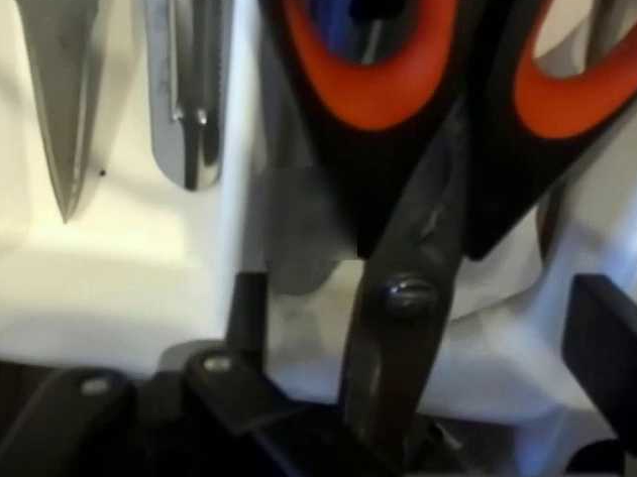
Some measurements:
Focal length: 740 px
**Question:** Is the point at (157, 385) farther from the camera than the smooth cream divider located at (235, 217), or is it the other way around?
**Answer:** The more distant is the smooth cream divider located at (235, 217).

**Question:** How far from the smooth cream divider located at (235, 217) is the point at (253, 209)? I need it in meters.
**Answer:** 0.005 m

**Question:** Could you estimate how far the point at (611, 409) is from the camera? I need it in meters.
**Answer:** Approximately 0.146 m.

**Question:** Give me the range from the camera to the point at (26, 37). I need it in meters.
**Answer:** Approximately 0.178 m.

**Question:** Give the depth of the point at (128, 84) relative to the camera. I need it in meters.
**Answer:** Roughly 0.191 m from the viewpoint.

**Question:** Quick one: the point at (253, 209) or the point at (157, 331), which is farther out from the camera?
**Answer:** The farther one is the point at (157, 331).

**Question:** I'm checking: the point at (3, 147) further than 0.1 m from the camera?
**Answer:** yes

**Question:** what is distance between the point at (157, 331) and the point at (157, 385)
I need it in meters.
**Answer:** I'd say 0.092 m.

